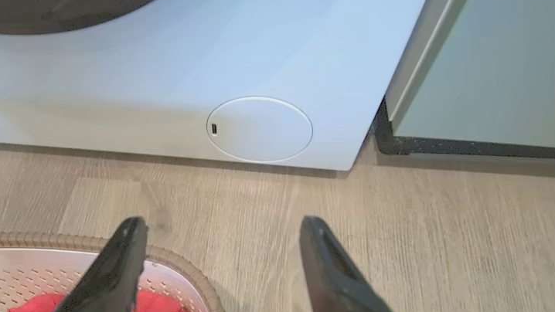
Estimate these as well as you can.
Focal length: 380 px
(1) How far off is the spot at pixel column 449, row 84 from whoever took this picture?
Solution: Depth: 35.7 centimeters.
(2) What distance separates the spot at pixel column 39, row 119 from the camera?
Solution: It's 39.2 centimeters away.
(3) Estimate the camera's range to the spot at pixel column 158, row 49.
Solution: I'd estimate 30.2 centimeters.
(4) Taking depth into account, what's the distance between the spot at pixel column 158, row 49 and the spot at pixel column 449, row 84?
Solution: Just about 25.2 centimeters.
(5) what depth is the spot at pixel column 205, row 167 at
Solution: Looks like 48.2 centimeters.
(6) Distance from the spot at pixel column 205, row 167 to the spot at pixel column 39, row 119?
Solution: 20.3 centimeters
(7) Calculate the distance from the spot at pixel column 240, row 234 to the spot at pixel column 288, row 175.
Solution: I'd say 9.8 centimeters.
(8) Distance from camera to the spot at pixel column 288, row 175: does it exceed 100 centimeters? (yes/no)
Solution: No.
